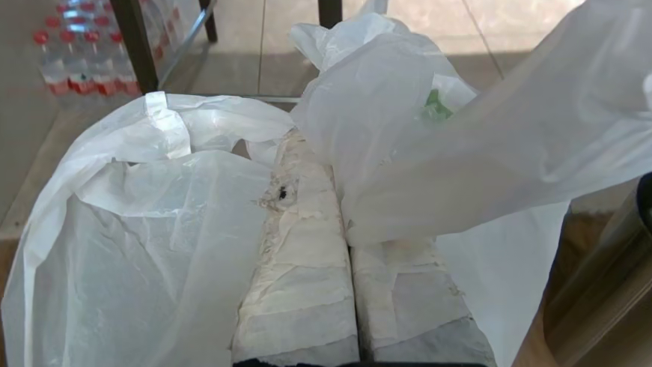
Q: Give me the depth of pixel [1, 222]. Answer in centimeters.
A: 93.0 cm
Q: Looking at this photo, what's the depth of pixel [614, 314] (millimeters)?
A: 654 mm
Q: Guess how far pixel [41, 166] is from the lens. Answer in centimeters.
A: 103.6 cm
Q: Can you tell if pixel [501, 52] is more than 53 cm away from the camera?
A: yes
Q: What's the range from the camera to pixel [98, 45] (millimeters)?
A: 1024 mm
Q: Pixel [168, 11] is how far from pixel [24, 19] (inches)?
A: 14.1 in
